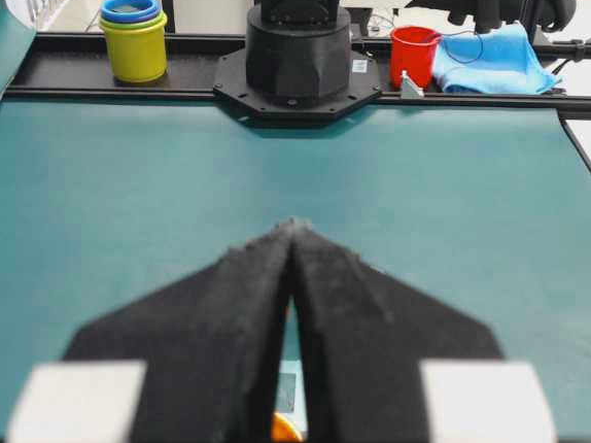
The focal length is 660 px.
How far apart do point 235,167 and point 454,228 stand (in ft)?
0.86

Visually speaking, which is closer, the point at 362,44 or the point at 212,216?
the point at 212,216

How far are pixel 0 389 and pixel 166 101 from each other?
55.4 cm

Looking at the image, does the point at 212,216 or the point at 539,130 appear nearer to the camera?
the point at 212,216

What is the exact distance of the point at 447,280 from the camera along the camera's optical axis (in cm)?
57.9

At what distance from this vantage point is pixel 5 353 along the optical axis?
0.49m

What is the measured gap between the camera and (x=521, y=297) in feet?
1.84

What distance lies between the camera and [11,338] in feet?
1.65

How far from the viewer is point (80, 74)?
100.8cm

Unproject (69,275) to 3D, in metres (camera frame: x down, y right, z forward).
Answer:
(0.048, -0.199, 0.574)

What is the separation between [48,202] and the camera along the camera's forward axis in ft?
2.23

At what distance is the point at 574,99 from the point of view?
3.063ft

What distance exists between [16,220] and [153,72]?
0.41m

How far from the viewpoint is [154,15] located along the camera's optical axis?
947 millimetres

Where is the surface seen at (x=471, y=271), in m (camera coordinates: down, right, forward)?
(0.045, 0.158, 0.593)

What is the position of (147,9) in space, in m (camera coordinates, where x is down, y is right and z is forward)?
(-0.304, -0.212, 0.934)

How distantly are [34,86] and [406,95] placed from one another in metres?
0.54

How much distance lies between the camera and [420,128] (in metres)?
0.87

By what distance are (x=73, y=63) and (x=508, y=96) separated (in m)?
0.68

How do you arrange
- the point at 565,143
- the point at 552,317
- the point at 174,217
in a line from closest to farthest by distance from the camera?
the point at 552,317, the point at 174,217, the point at 565,143

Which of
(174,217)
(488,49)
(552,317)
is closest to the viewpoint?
(552,317)

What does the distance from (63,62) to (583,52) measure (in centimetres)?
87.0
